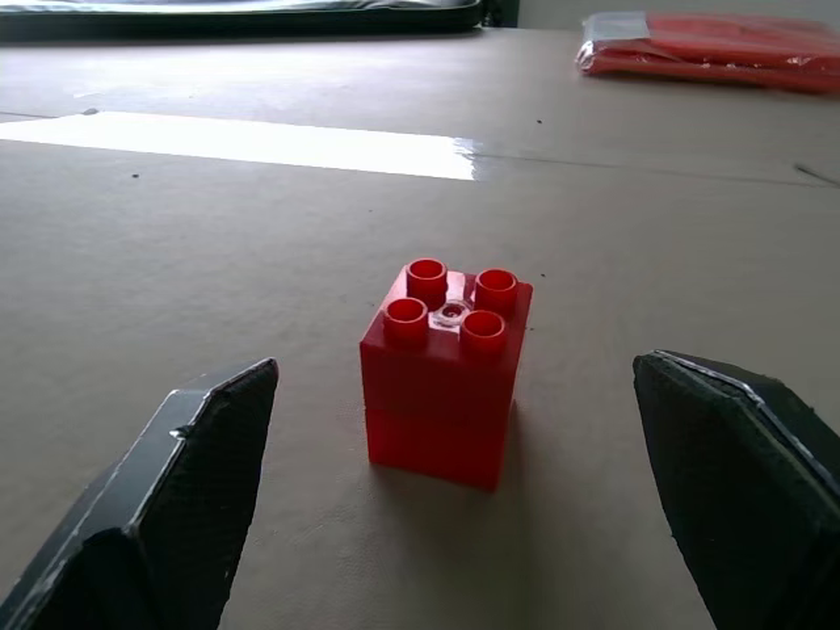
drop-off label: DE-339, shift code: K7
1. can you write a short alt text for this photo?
a red studded toy block stands on a greyish surface between two dark gripper fingers.
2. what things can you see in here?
there's a red toy block, two dark gripper fingers, a strip of shiny tape, a red item in clear plastic wrap and a dark-edged object at the back, all on or around a greyish surface.
3. Camera-to-red studded plastic cube at x=446, y=374 range? Measure in cm. Just the number.
11.3
4. Could a parallel gripper set to 2 cm close around the red studded plastic cube at x=446, y=374? Write 1 for yes and 0 for no.
0
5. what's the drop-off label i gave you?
the drop-off label is DE-339.
6. Please tell me how long the red studded plastic cube at x=446, y=374 is. Measure in cm. Just the number.
5.1
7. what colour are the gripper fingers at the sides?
they're black.
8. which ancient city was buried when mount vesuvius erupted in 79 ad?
pompeii was buried by that eruption, along with nearby herculaneum.
